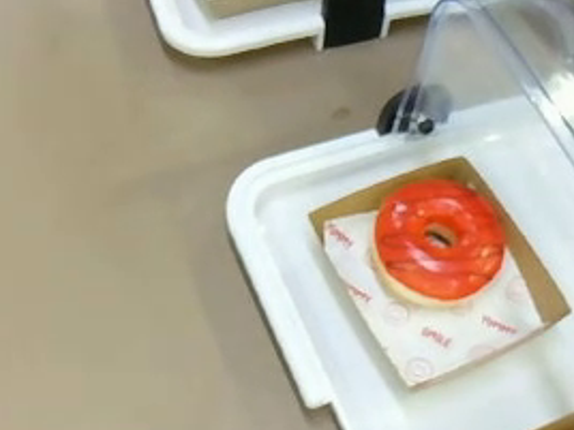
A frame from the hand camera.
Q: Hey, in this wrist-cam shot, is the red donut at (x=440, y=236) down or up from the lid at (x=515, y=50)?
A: Down.
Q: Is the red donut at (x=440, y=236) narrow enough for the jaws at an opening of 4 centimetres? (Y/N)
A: N.
